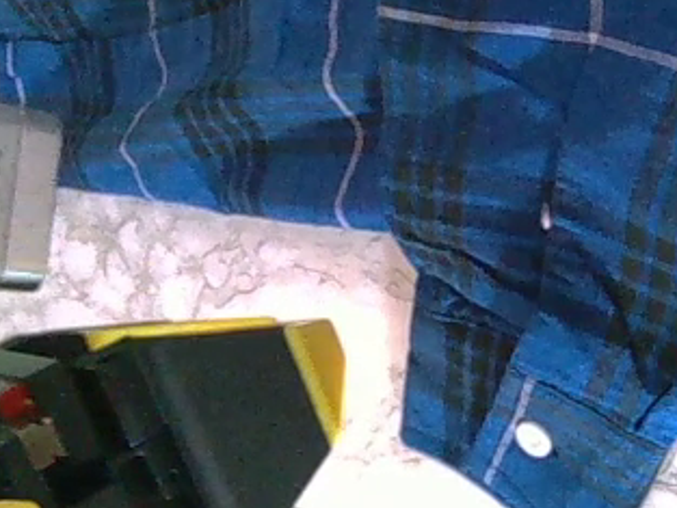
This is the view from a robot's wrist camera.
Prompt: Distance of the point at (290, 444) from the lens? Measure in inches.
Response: 8.6

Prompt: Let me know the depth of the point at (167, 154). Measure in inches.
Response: 14.5

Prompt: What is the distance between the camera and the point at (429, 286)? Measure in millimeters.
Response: 277

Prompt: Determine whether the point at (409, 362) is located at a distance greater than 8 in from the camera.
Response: Yep.

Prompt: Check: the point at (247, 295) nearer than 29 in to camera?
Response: Yep.

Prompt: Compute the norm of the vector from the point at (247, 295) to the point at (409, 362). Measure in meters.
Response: 0.110

